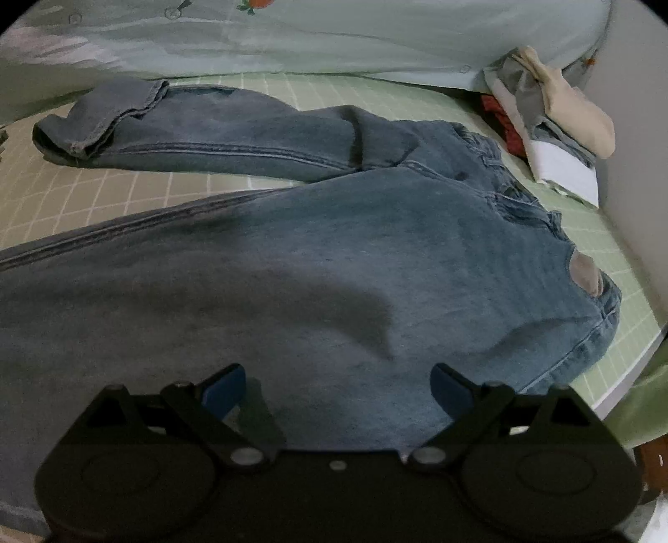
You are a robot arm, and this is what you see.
How far into the scene is the surface at 354,99, counting from the camera? The surface at 354,99 sits about 443 mm away.
Depth to the green checked bed sheet at 84,196, please. Roughly 218 mm from the viewpoint.
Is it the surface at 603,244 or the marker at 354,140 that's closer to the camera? There isn't a marker in this view.
hey which is further back, the surface at 440,298 or the pale quilt at 334,37 That would be the pale quilt at 334,37.
